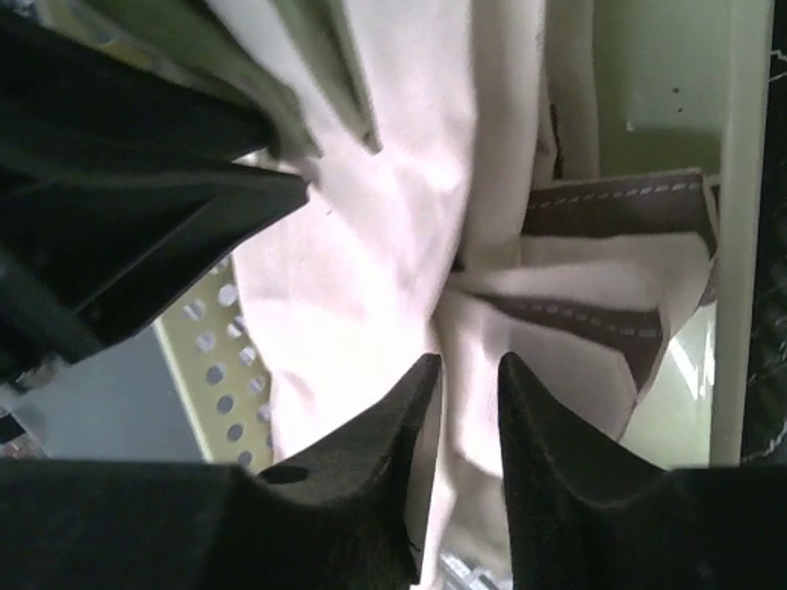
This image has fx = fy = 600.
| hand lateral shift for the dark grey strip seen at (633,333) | Right by 3.8 centimetres |
